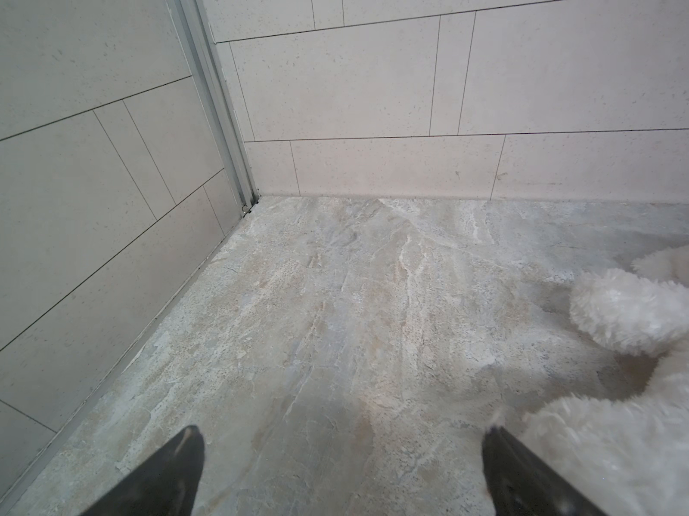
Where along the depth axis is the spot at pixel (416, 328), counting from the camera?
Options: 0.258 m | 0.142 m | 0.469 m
0.258 m
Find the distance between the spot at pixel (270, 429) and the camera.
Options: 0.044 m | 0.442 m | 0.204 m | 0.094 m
0.204 m
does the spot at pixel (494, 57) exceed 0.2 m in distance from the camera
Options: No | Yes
Yes
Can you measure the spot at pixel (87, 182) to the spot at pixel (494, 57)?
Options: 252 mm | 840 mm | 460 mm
460 mm
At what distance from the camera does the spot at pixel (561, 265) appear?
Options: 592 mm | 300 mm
300 mm
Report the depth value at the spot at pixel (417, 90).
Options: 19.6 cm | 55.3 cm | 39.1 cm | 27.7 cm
39.1 cm
